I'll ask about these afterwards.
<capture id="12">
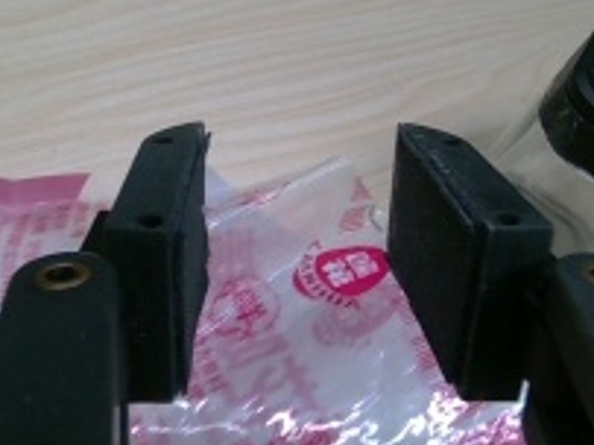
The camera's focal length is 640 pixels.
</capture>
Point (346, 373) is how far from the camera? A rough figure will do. The z-distance from the camera to point (346, 373) is 159 millimeters.
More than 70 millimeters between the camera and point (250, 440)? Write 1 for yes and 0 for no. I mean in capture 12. 1
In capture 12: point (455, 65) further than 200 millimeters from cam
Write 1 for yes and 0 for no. 1
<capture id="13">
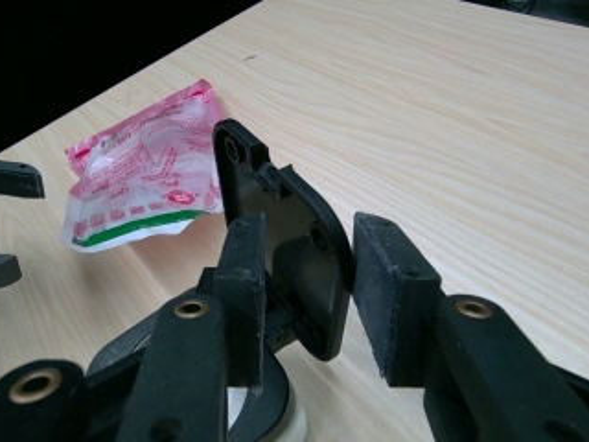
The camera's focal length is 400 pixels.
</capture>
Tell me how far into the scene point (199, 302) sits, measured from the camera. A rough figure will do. From the look of it, point (199, 302) is 71 millimeters from the camera.
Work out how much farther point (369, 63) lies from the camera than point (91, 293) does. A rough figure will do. The depth gap between point (91, 293) and the farther point (369, 63) is 127 millimeters.
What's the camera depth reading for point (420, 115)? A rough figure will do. The distance from the camera to point (420, 115) is 357 millimeters.
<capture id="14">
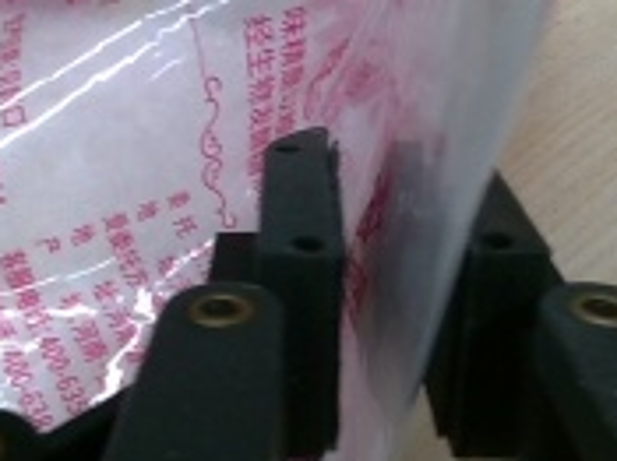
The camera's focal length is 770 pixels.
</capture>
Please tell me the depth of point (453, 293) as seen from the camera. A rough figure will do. Point (453, 293) appears at a camera distance of 84 millimeters.
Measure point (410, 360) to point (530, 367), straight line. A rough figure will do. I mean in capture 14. Going straight from point (410, 360) to point (530, 367) covers 16 millimeters.
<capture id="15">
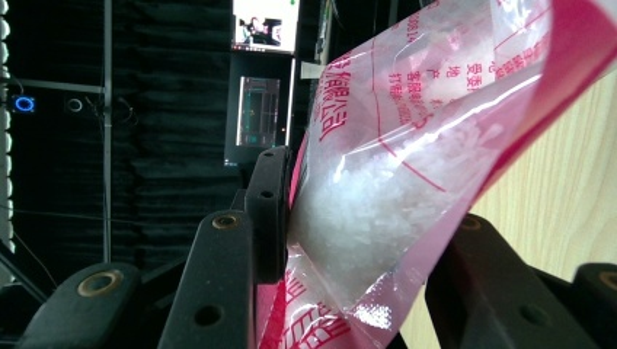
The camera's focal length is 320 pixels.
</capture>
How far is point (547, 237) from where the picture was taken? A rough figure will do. The distance from the camera to point (547, 237) is 257 millimeters.
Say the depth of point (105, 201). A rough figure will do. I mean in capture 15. From the lens, point (105, 201) is about 2140 millimeters away.
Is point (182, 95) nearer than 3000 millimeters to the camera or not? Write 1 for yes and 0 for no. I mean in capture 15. 1
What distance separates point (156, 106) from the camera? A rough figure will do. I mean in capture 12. The estimated depth of point (156, 106) from the camera is 256 millimeters.
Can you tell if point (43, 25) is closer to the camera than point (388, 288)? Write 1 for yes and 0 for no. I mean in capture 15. 0
